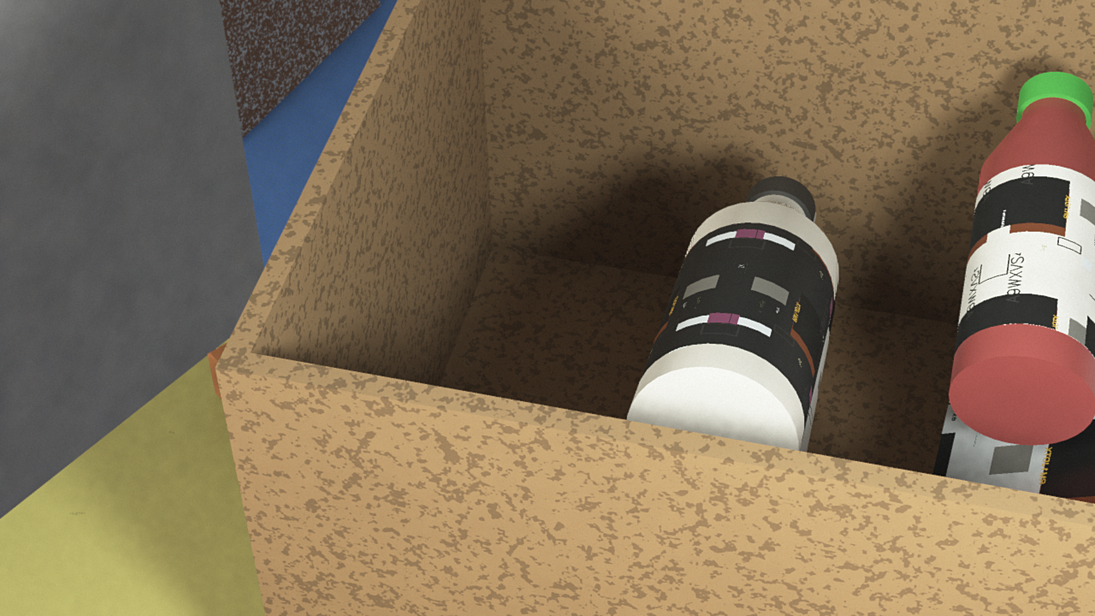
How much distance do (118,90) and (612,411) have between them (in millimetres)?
532

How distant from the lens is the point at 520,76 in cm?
91.2

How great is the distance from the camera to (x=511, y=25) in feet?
2.924

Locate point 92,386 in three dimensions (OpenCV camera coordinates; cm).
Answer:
(-32.7, 5.6, 139.9)

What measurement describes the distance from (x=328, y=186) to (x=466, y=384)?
241 mm

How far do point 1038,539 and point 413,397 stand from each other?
0.204 metres

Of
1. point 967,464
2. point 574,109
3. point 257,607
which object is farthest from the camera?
point 574,109

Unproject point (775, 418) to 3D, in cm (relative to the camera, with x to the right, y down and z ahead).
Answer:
(7.9, 3.9, 67.7)

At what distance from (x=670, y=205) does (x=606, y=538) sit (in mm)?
315

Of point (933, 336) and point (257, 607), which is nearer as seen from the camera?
point (257, 607)

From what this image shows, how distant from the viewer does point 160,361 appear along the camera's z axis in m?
1.468

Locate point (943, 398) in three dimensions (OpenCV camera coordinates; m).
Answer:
(0.188, 0.043, 0.922)

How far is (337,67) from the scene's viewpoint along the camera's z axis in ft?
8.480

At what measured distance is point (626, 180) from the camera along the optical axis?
0.942m

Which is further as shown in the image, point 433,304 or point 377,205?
point 433,304

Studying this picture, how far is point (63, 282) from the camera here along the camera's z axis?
4.339ft

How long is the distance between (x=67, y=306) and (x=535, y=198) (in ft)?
1.624

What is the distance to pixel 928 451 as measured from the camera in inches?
35.42

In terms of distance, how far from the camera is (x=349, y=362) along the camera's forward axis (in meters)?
0.773

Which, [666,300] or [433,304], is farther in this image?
[666,300]

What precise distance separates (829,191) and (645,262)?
0.109 meters

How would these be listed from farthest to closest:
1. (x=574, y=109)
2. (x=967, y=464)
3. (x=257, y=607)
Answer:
(x=574, y=109) > (x=257, y=607) > (x=967, y=464)

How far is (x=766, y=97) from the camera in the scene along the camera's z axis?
0.884 metres
